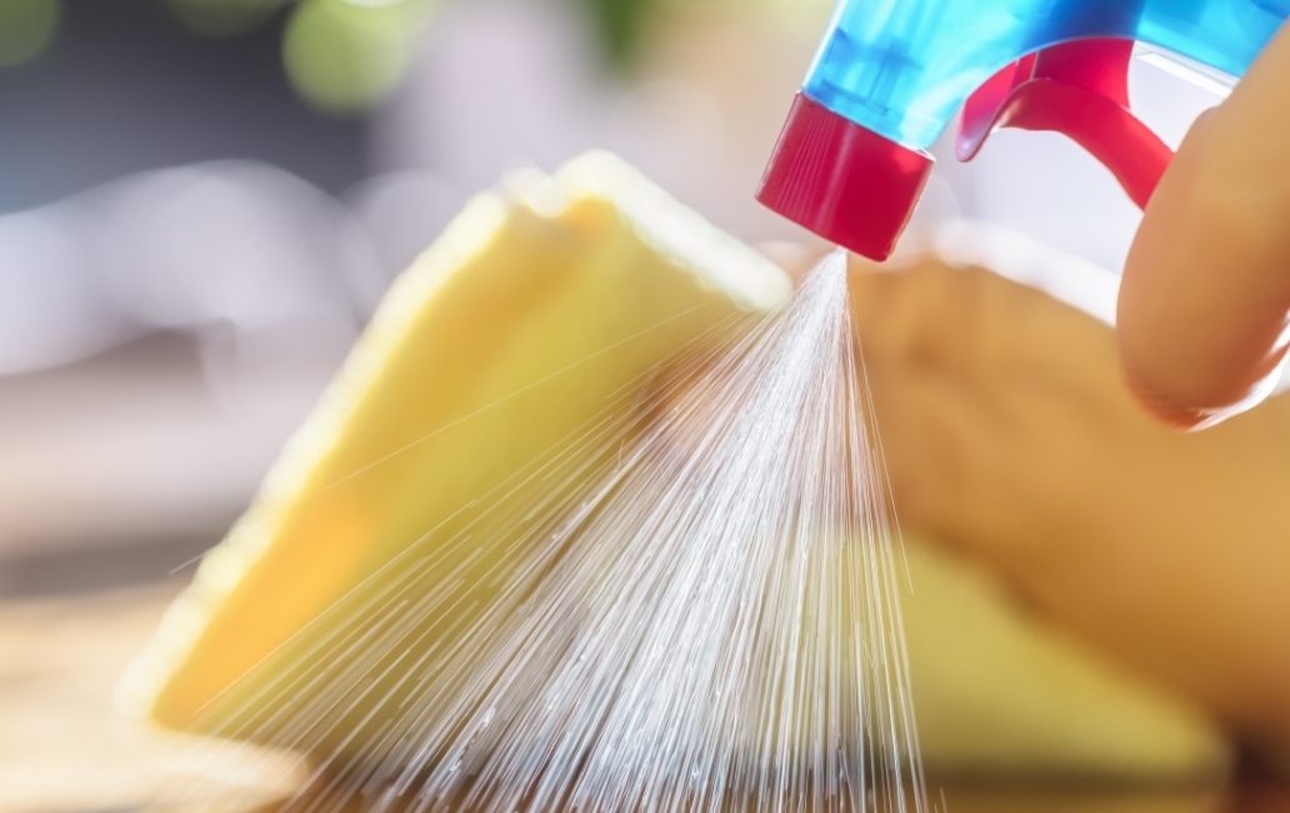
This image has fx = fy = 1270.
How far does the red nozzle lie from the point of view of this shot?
About 149 mm.

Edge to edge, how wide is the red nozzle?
About 18 mm.

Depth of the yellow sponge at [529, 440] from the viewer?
About 228 mm.

